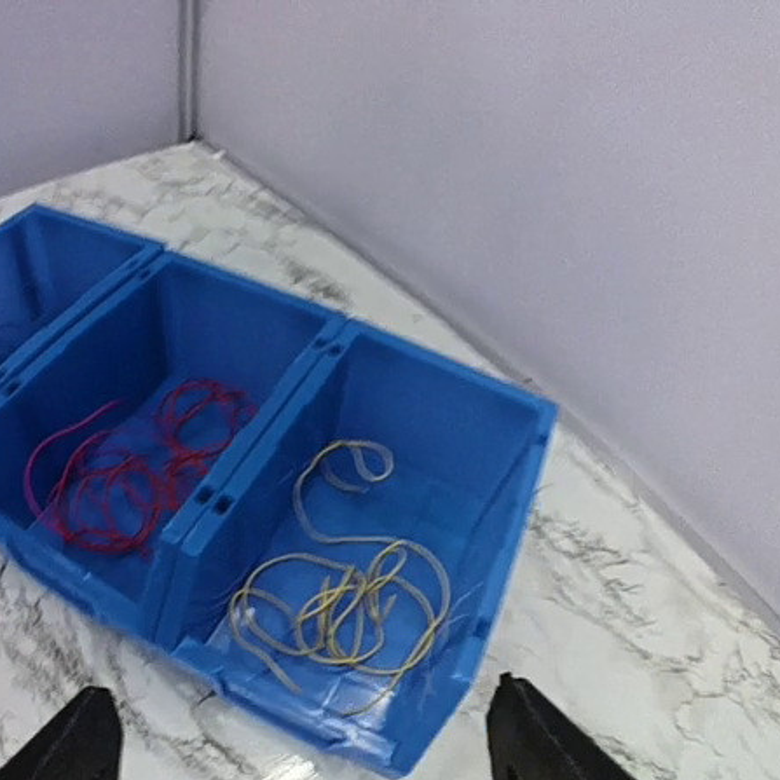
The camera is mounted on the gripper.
Relative to the gripper, the blue bin @ (465,435) is on the right.
The along-axis distance from the fingertips to the blue bin @ (465,435) works out to 0.30 m.
